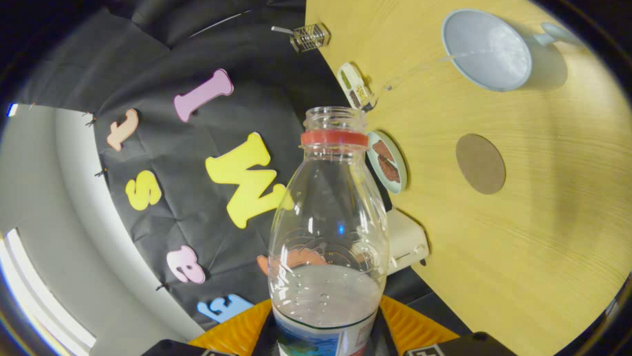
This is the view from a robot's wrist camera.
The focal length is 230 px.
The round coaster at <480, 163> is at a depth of 255mm.
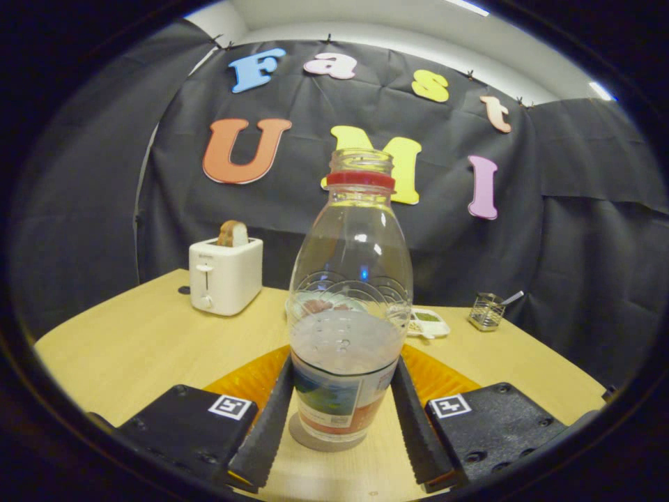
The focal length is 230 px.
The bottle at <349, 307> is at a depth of 94mm.
